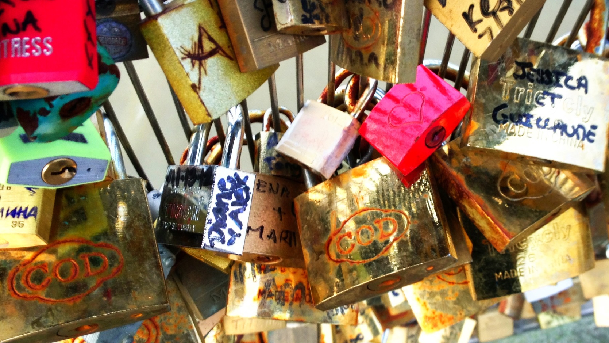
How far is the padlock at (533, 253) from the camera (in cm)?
31.8
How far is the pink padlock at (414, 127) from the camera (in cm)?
23.5
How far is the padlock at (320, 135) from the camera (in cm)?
24.8
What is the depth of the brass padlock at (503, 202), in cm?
27.1
